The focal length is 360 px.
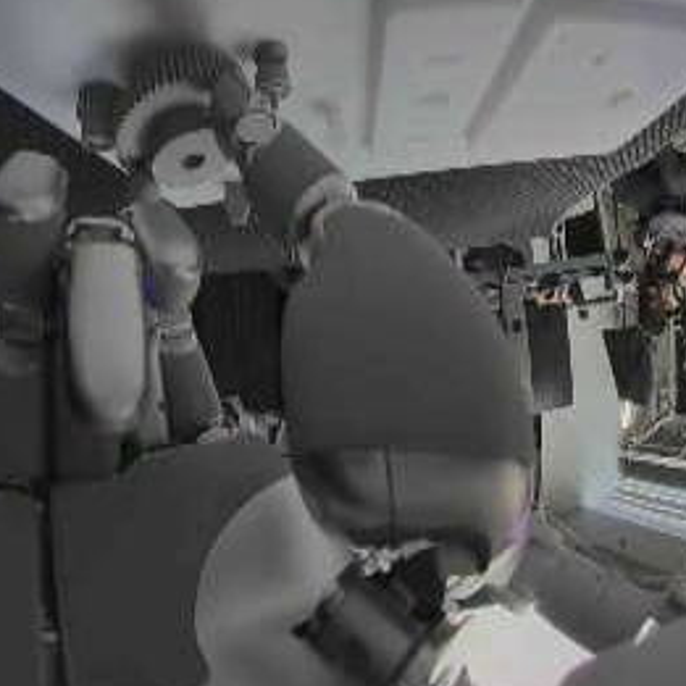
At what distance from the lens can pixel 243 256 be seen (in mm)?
509

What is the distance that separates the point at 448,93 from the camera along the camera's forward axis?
15.3 centimetres

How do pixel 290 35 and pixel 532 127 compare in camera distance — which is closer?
pixel 290 35

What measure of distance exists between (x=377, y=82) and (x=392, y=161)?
0.324 ft

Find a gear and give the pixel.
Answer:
(174, 93)

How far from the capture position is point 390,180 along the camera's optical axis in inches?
11.01

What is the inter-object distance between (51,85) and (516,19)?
0.642ft

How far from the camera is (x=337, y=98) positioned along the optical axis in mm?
153

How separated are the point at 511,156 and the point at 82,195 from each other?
1.117 feet

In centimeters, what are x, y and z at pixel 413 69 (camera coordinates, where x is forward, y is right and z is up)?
(13.1, 3.5, 8.8)

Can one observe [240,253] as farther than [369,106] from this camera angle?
Yes

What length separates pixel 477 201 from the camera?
1.199 ft

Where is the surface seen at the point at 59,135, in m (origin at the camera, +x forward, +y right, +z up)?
(0.133, -0.152, 0.087)

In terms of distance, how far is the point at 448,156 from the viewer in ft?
0.768

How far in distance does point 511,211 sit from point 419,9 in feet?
1.238

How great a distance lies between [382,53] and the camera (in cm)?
11.8

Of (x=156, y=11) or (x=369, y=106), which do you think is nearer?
(x=156, y=11)

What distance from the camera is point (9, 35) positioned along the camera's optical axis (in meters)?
0.062
